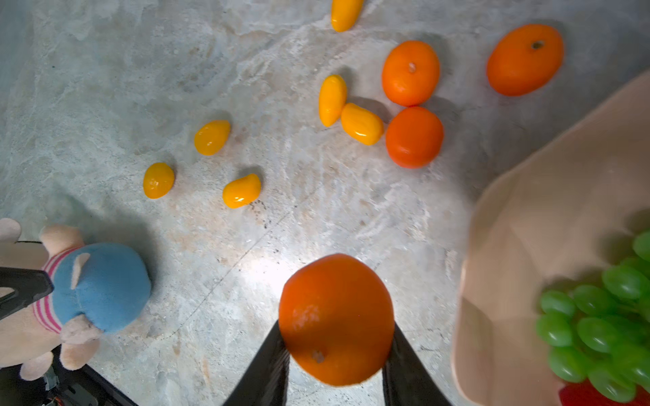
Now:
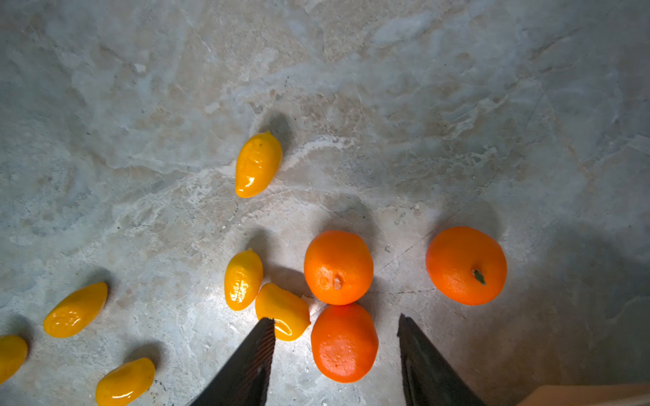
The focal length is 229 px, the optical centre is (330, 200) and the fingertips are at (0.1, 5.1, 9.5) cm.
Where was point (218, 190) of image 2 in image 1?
[312, 41]
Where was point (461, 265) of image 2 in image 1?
[518, 47]
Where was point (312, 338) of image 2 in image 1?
[387, 137]
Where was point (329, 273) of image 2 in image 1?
[404, 61]
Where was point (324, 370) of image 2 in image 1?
[398, 154]
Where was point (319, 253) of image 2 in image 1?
[396, 55]
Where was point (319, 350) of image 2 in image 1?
[393, 140]
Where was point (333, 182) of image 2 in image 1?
[404, 21]
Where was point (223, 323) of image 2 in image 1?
[311, 150]
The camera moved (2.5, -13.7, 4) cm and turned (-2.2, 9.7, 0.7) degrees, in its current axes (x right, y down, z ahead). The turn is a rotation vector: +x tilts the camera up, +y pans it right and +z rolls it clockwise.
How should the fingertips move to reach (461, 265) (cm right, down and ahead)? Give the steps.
Match in image 1: (518, 47)
Lens distortion: small
Without the rotation = (518, 47) rotated by (2.2, -9.7, -0.7) degrees = (462, 50)
Parallax in y = 50 - 265 = -215 px
Pixels from centre = 50 - 200 = -150 px
Depth = (focal length × move down - pixels from centre × move ahead) / parallax = (229 × (-13.7) - (-150) × 4) / (-215) = (-3137.3 - (-600)) / (-215) = -2537.3 / (-215) = 11.8 cm
Right of the camera ≈ 6.8 cm
Down from the camera ≈ 3.1 cm
From the fingertips = (right, down, depth) - fingertips = (6.8, 3.1, 11.8) - (0.1, 5.1, 9.5) = (6.7, -2.0, 2.3) cm
Between the fingers? no
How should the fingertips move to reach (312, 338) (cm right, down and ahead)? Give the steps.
Match in image 1: (387, 137)
Lens distortion: small
Without the rotation = (387, 137) rotated by (2.2, -9.7, -0.7) degrees = (347, 129)
Parallax in y = 129 - 338 = -209 px
Pixels from centre = 129 - 200 = -71 px
Depth = (focal length × move down - pixels from centre × move ahead) / parallax = (229 × (-13.7) - (-71) × 4) / (-209) = (-3137.3 - (-284)) / (-209) = -2853.3 / (-209) = 13.7 cm
Right of the camera ≈ -1.1 cm
Down from the camera ≈ 7.7 cm
From the fingertips = (right, down, depth) - fingertips = (-1.1, 7.7, 13.7) - (0.1, 5.1, 9.5) = (-1.2, 2.6, 4.2) cm
Between the fingers? no
